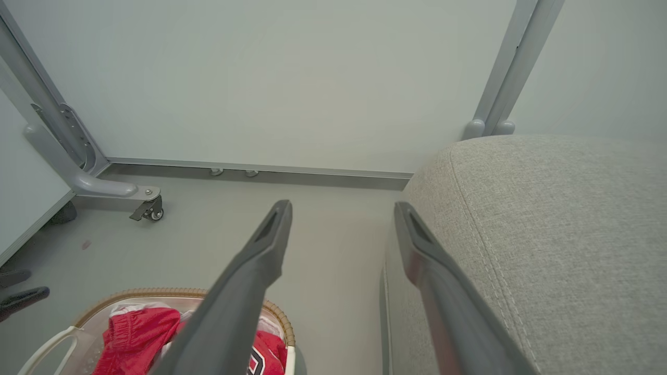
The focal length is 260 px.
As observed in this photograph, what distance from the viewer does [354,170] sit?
0.677 meters

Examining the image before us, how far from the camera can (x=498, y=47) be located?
46.0 cm

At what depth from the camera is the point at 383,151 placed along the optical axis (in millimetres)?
631

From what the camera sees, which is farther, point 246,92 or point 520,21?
point 246,92

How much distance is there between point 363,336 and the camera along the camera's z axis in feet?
1.548

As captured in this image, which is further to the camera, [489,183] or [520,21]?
[520,21]

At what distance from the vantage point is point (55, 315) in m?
0.485

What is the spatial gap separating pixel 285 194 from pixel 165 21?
1.500 ft

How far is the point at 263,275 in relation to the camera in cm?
8.2

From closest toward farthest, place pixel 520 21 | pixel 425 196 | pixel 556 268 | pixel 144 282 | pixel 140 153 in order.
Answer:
pixel 556 268, pixel 425 196, pixel 520 21, pixel 144 282, pixel 140 153

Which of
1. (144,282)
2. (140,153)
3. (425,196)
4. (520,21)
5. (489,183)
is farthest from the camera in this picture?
(140,153)

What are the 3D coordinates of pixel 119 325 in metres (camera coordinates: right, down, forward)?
(-0.254, 0.142, 0.292)

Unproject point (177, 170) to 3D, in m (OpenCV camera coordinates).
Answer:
(-0.506, -0.116, 0.821)

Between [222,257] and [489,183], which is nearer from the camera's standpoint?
[489,183]

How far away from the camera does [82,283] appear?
538 mm

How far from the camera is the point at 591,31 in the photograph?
1.386 ft

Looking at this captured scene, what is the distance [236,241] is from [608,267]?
62.6 centimetres

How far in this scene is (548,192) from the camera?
0.214 metres

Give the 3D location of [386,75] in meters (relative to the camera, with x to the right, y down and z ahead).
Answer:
(0.105, -0.264, 0.513)

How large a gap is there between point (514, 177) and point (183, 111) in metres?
0.670

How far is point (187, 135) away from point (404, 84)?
535mm

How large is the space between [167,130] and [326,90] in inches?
16.60

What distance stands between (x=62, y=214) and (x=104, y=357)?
0.562 m
